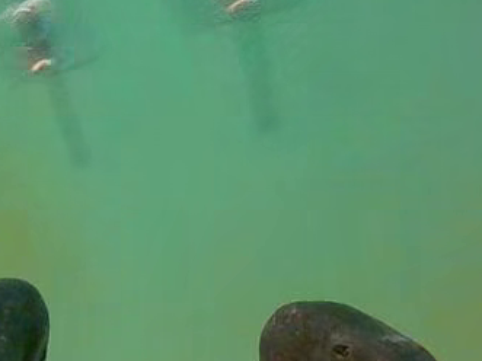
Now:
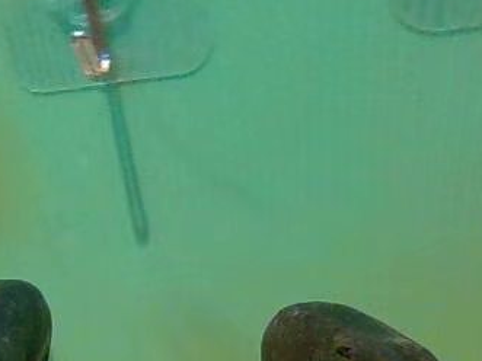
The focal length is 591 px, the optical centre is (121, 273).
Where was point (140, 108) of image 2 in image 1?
[69, 84]
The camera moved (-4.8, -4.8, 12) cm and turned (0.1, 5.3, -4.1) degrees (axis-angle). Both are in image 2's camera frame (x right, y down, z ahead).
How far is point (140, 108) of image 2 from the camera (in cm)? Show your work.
In image 1: (69, 84)
Lens distortion: small
With the camera's turn undone = (69, 84) rotated by (-0.1, -5.3, 4.1) degrees = (27, 78)
Disparity in x = 27 − 140 = -113 px
Pixels from centre = 27 − 121 = -94 px
Depth = (focal length × move right − pixels from centre × move ahead) ÷ disparity = (591 × (-4.8) − (-94) × 12) ÷ (-113) = (-2836.8 − (-1128)) ÷ (-113) = -1708.8 ÷ (-113) = 15.1 cm
